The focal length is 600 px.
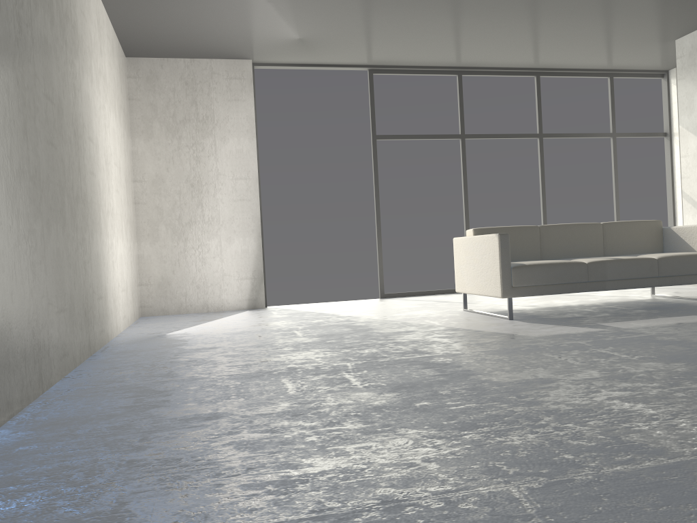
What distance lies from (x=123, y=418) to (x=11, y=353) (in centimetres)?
50

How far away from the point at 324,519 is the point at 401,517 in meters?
0.15

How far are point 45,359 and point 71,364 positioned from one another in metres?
0.46

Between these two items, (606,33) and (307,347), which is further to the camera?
(606,33)

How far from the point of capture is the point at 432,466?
4.66 feet

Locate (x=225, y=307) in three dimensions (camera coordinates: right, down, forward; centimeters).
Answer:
(-122, 46, 600)

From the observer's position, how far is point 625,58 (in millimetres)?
6663

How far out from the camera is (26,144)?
2.44 metres

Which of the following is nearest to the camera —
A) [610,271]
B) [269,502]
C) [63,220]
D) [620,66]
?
[269,502]

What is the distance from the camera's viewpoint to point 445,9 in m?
5.05

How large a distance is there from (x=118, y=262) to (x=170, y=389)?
249 cm

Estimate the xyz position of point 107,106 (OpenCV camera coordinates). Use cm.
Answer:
(-181, -116, 452)

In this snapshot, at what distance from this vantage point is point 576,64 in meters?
6.80

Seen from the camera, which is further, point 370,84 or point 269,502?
point 370,84

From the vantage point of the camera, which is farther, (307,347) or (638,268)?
(638,268)

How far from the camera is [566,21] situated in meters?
5.46

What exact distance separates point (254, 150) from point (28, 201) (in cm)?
376

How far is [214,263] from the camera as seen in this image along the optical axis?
5975 millimetres

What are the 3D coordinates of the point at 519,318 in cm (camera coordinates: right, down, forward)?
(118, 39, 417)

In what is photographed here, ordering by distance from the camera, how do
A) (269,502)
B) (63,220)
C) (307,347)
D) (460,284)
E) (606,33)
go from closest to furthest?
1. (269,502)
2. (63,220)
3. (307,347)
4. (460,284)
5. (606,33)

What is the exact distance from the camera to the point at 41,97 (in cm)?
270

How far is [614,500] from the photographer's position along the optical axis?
1.18 meters

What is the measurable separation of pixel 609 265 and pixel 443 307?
1458mm
